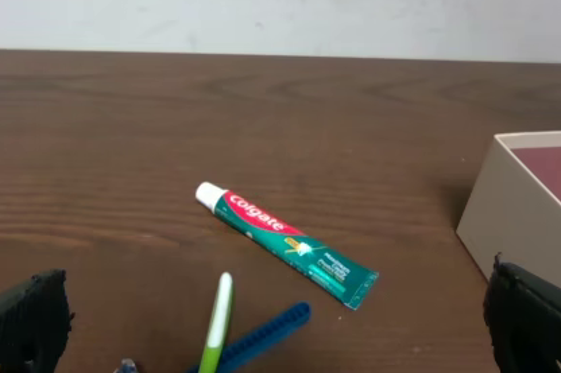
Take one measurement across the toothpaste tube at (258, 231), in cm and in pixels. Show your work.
Actual span ≈ 14.2 cm
Edges: (196, 196), (365, 291)
Apparent span = √((365 - 196)² + (291 - 196)²) = 194 px
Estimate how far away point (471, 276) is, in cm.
30.2
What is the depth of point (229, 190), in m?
0.369
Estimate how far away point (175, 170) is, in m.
0.386
